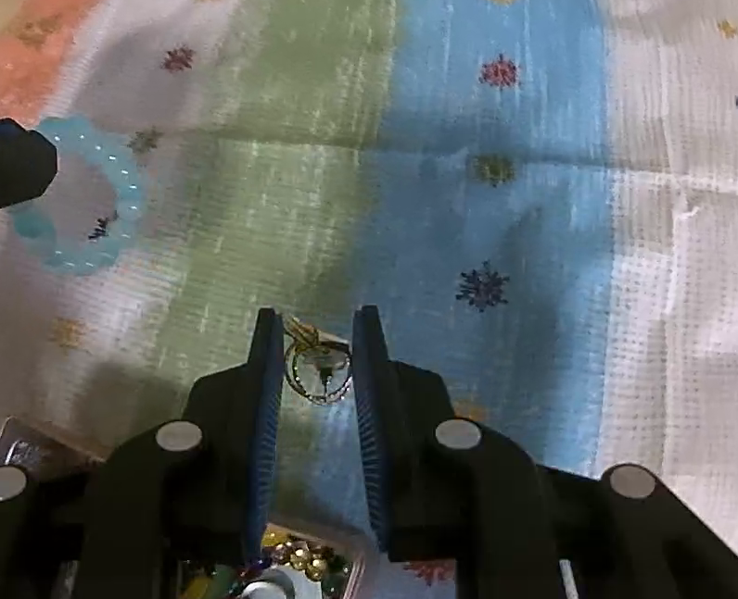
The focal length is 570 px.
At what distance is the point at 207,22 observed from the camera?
31.8 cm

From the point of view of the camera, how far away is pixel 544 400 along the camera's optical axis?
0.23 meters

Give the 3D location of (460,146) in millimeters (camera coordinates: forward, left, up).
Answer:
(270, -46, 74)

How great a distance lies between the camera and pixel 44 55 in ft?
1.07

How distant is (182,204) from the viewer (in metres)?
0.28

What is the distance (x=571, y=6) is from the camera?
0.29m

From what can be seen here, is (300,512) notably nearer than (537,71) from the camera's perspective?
Yes

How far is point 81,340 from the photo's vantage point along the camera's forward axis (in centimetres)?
25.9

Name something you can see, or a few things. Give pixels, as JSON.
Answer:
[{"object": "bracelet", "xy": [99, 204]}, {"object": "thin gold hoop earring", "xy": [317, 368]}]

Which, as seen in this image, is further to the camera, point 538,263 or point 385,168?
point 385,168

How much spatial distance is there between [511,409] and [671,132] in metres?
0.16

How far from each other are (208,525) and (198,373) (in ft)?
0.62

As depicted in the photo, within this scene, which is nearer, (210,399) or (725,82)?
(210,399)

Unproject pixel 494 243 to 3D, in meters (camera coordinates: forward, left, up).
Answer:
(0.253, -0.057, 0.024)

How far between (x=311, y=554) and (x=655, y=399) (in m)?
0.15

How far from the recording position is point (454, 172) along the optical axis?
0.872 ft

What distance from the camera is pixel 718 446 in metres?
0.21

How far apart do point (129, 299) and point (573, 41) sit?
0.28m
